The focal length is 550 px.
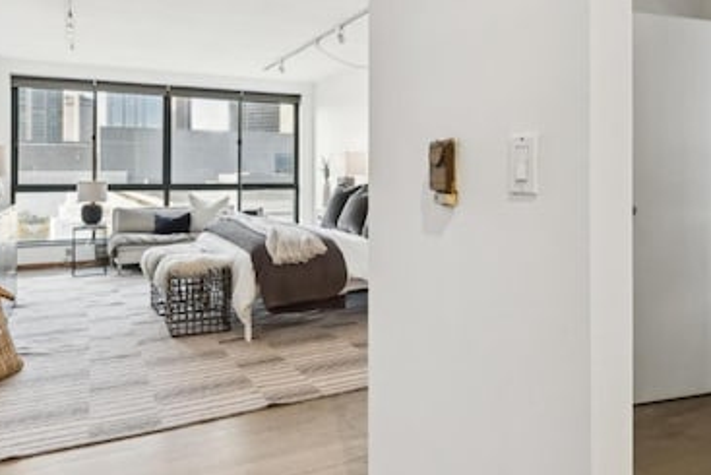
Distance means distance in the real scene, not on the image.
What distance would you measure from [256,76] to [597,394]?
7.56 meters

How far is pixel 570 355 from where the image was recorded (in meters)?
0.99

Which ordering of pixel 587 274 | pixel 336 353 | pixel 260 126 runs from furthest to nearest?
pixel 260 126 > pixel 336 353 > pixel 587 274

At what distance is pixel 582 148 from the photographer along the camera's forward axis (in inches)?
36.3

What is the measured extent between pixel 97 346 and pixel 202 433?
5.39 ft

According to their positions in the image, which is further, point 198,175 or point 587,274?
point 198,175

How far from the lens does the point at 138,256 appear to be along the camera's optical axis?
6419 millimetres

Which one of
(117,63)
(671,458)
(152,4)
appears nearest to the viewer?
(671,458)

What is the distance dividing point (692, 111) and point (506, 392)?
1.86 metres

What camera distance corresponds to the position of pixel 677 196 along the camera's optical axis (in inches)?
93.5

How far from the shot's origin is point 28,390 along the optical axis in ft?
10.3

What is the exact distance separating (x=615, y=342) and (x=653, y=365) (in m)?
1.62

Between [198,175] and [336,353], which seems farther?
[198,175]

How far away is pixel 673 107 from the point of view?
2.31 meters

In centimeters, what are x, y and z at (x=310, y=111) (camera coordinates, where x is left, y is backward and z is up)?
(70, -841, 201)

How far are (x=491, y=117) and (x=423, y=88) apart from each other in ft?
0.94

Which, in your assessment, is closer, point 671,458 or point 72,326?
point 671,458

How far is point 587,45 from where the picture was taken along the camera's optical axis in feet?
2.93

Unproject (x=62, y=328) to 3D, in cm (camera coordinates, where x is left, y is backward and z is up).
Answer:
(225, -432, -68)

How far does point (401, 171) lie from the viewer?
151 cm

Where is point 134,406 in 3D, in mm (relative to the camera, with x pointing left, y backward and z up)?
(1143, -2943, -853)

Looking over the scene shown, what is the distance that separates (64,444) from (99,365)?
1024 mm

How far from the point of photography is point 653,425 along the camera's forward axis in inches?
84.0
